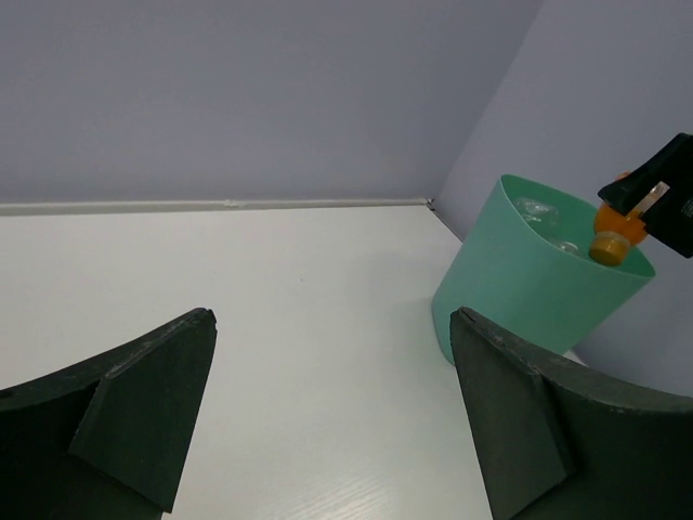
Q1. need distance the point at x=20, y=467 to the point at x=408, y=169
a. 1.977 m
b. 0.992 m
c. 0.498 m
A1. b

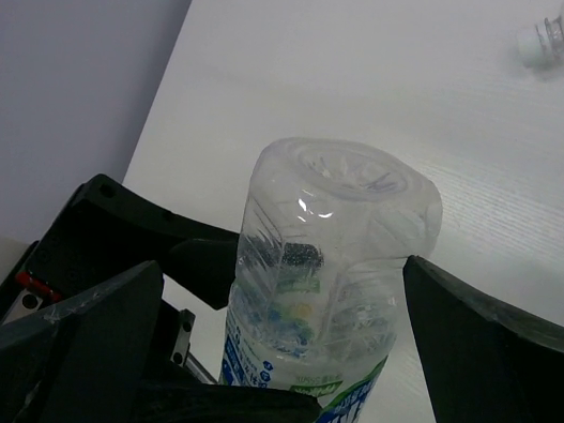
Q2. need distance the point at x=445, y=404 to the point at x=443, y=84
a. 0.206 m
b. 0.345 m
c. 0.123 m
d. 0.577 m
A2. b

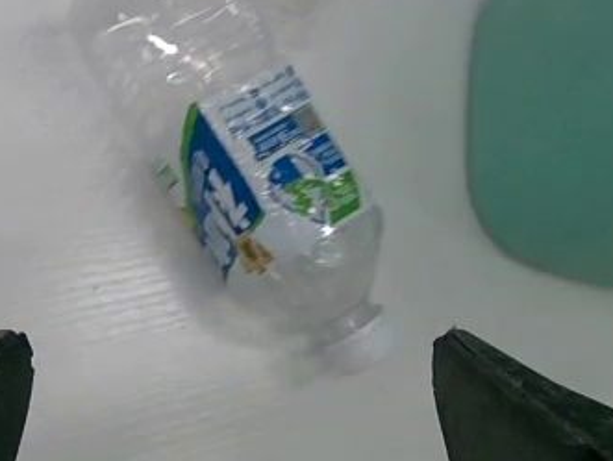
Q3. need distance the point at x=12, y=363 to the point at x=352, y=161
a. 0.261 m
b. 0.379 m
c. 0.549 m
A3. a

